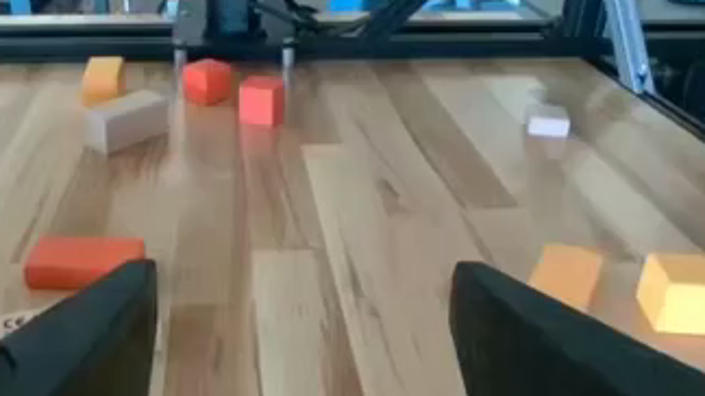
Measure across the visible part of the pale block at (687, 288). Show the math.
Real size ≈ 3.8 cm
Edge pixels: (687, 255), (687, 333)
Size in the image = 333 − 255 = 78 px
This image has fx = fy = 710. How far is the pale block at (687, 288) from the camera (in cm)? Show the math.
Distance = focal length × real size / size in the image = 710 × 3.8 / 78 = 34.6 cm
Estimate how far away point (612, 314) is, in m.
0.352
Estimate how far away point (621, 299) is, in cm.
36.3
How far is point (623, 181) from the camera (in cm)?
47.9
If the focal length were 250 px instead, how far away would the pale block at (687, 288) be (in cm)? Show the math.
Distance = focal length × real size / size in the image = 250 × 3.8 / 78 = 12.2 cm
